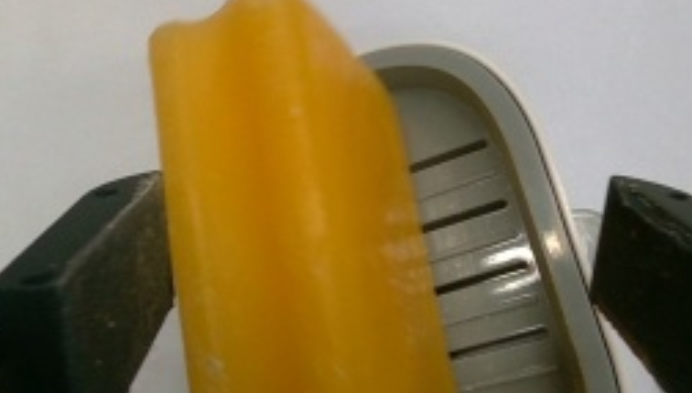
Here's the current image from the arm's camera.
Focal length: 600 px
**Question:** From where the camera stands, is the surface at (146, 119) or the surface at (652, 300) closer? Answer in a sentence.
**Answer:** The nearer one is the surface at (652, 300).

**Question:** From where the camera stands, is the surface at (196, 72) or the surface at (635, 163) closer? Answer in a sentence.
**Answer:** The nearer one is the surface at (196, 72).

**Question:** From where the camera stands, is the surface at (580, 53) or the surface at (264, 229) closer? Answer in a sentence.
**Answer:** The nearer one is the surface at (264, 229).

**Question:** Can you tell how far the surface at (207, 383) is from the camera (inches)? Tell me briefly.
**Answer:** Roughly 3.4 inches.

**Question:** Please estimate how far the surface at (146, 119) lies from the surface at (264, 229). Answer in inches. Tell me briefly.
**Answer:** About 5.2 inches apart.

